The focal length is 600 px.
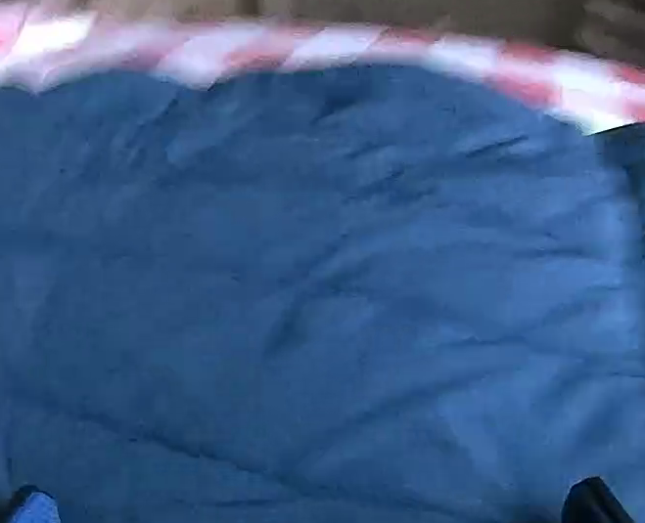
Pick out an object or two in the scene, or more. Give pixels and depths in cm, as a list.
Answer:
- jacket (271, 342): 14.3 cm

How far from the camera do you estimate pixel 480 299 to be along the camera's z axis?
154 millimetres

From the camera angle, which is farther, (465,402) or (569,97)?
(569,97)

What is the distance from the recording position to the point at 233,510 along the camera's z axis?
0.112 meters

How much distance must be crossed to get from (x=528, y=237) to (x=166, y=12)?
3.821 feet

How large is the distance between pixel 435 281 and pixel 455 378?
0.034 meters

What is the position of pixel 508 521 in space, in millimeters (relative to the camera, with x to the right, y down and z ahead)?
(37, 51, 108)

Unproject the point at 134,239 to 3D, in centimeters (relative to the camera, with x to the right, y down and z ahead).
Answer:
(-5.7, -0.8, 18.0)

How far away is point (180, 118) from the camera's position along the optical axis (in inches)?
9.56

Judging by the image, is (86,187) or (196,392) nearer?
(196,392)

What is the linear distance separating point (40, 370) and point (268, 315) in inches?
2.39

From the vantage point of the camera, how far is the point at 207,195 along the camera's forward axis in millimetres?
194

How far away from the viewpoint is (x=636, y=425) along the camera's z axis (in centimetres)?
12.2

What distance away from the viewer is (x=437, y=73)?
27.0 cm

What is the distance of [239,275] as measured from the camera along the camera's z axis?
0.164 meters

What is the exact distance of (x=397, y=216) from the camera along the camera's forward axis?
7.21 inches

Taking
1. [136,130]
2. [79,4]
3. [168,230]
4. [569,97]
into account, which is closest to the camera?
[168,230]

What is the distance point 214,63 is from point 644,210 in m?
0.387
